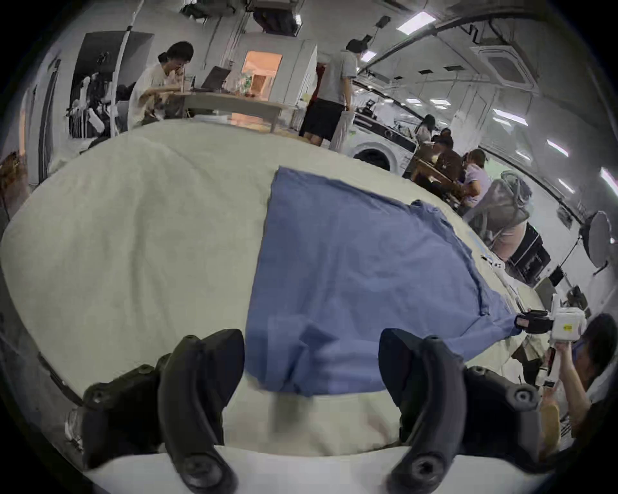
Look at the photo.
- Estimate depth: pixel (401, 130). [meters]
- 1.356 m
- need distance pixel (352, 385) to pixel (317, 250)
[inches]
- 6.7 in
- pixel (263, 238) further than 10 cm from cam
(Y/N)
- Y
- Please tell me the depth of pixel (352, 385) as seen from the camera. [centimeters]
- 13.9 cm
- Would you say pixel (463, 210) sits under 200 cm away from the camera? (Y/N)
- Y
